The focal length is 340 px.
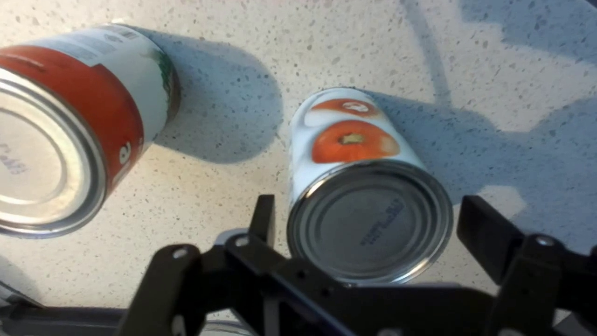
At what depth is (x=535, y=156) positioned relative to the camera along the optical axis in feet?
0.878

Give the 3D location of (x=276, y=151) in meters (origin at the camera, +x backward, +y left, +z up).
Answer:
(-0.256, 0.018, 0.013)

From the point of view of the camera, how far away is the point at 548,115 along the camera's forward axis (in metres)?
0.251

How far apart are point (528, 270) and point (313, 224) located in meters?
0.082

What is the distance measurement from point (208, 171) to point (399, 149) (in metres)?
0.157

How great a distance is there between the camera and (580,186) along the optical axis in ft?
0.930

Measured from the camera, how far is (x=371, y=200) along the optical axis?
149 millimetres

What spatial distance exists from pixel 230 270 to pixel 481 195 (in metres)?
0.244

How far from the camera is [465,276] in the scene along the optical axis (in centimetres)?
32.9

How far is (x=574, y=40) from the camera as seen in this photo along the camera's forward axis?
0.226 m

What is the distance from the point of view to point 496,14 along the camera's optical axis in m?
0.216

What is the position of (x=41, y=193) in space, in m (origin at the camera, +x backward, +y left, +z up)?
(-0.139, 0.105, -0.010)

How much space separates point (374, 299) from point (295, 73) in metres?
0.175

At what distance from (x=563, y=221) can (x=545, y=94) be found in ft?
0.421

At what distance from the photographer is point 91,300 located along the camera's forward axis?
1.058ft

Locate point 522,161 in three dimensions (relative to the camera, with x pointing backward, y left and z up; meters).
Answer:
(-0.269, -0.174, 0.006)

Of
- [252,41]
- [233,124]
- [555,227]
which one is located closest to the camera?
[252,41]

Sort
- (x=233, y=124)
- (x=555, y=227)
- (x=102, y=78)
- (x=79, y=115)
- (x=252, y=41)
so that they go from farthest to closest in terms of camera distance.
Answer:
(x=555, y=227)
(x=233, y=124)
(x=252, y=41)
(x=102, y=78)
(x=79, y=115)

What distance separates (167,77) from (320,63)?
9.6 cm

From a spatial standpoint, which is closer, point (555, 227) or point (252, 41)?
point (252, 41)

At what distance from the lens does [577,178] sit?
0.280 meters

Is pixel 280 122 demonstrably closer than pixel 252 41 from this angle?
No

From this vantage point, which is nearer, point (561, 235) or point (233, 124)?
point (233, 124)
